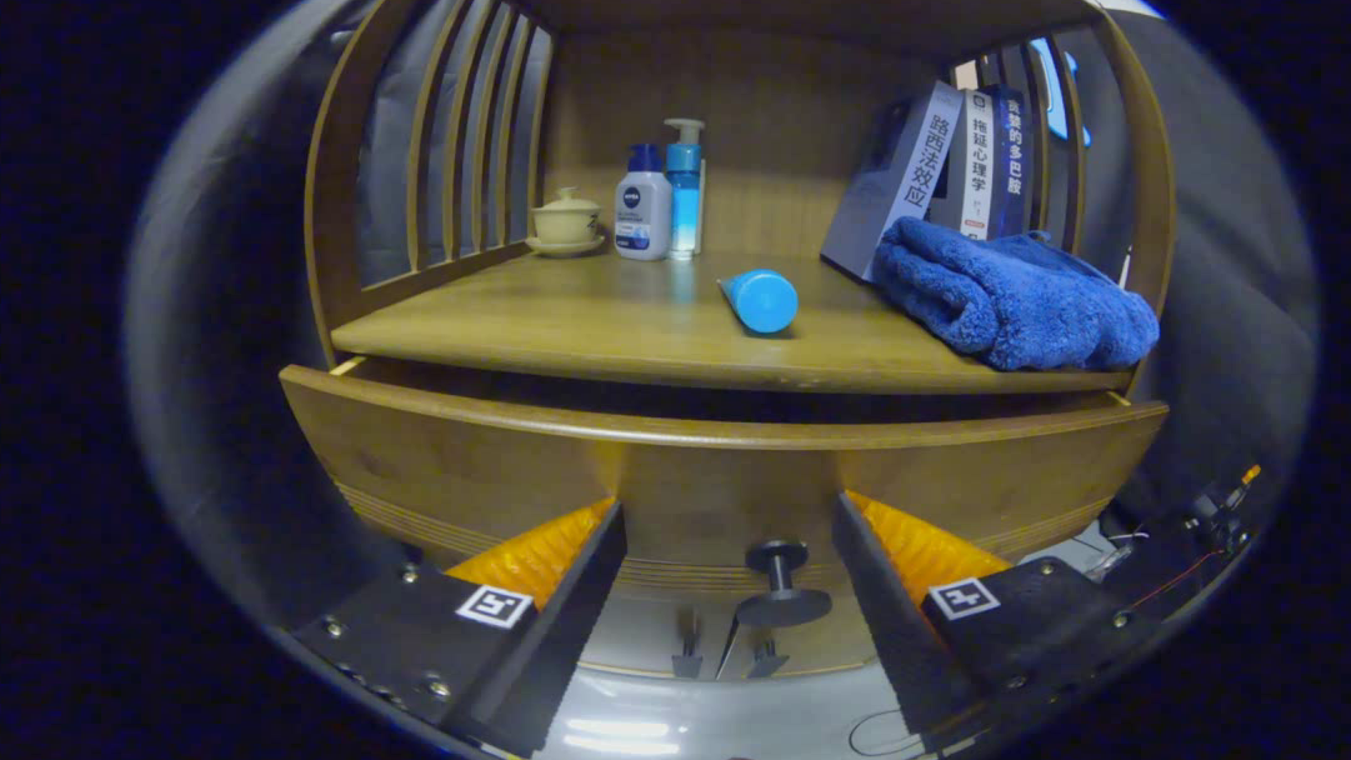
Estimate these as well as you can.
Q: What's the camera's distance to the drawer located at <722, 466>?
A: Around 0.137 m
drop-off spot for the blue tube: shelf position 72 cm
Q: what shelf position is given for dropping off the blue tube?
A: the blue tube should go at shelf position 72 cm.
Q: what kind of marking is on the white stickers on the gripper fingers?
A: black and white square tag patterns
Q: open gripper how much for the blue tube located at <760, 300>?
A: Around 0.034 m
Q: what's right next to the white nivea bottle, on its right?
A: a clear blue pump bottle
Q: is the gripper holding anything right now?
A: no, it's empty
